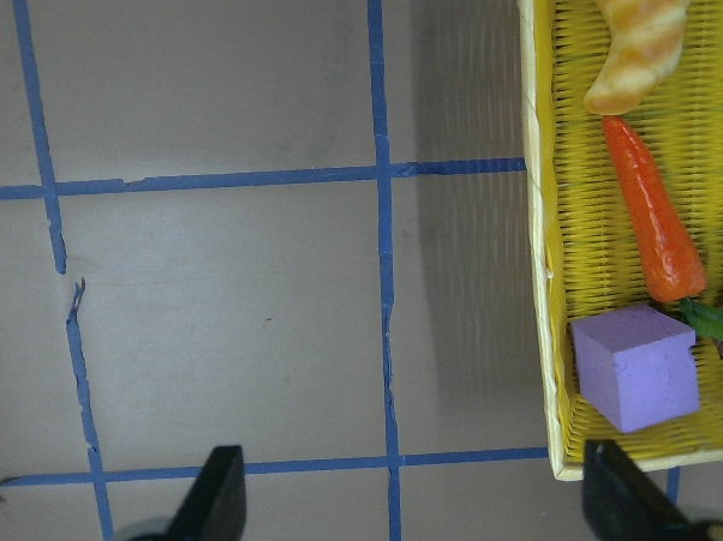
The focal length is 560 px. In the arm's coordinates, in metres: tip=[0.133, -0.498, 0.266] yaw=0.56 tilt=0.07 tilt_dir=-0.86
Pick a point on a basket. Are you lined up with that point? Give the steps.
Basket: at (693, 121)
Going straight down, the gripper lands at: (381, 272)
Offset right in the image ≈ 0.227 m
Offset up in the image ≈ 0.108 m
Image right, in the arm's axes = (cos(yaw), sin(yaw)) = (cos(0.56), sin(0.56)) = (0.847, 0.531)
Image up, in the arm's axes = (-sin(yaw), cos(yaw)) = (-0.531, 0.847)
Move = offset right * image right + offset up * image up = 0.227 * (0.847, 0.531) + 0.108 * (-0.531, 0.847) = (0.135, 0.212) m
Target = tip + move = (0.133, -0.498) + (0.135, 0.212) = (0.268, -0.286) m
Length of the move = sqrt(0.135^2 + 0.212^2) = 0.251 m
Lined up (within 0.02 m)? 0.251 >= 0.02, so no
